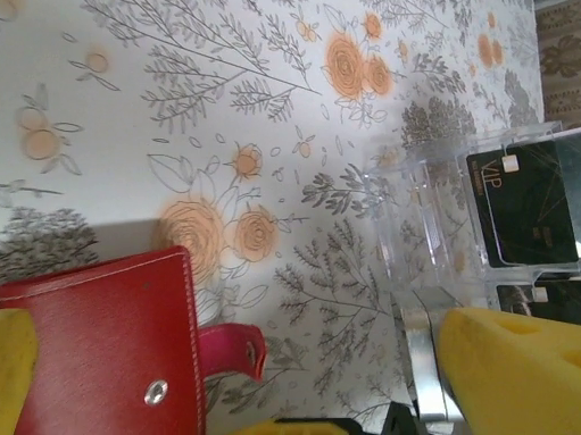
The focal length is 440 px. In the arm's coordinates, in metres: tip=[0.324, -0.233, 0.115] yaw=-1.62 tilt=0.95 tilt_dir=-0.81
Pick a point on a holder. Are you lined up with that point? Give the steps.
Holder: pixel (106, 344)
Where the gripper would land if it went straight down: (93, 296)
Gap right in the image ≈ 0.006 m
Gap up in the image ≈ -0.017 m
Image right, in the arm's axes = (cos(yaw), sin(yaw)) = (cos(-1.62), sin(-1.62)) = (-0.049, -0.999)
Image up, in the arm's axes = (-sin(yaw), cos(yaw)) = (0.999, -0.049)
Move = gap right × image right + gap up × image up = 0.006 × (-0.049, -0.999) + (-0.017) × (0.999, -0.049) = (-0.017, -0.005) m
Goal = tip + move = (0.324, -0.233) + (-0.017, -0.005) = (0.307, -0.238) m
Distance to move = √((-0.017)² + (-0.005)²) = 0.018 m
Lined up (within 0.02 m)? 0.018 < 0.02, so yes
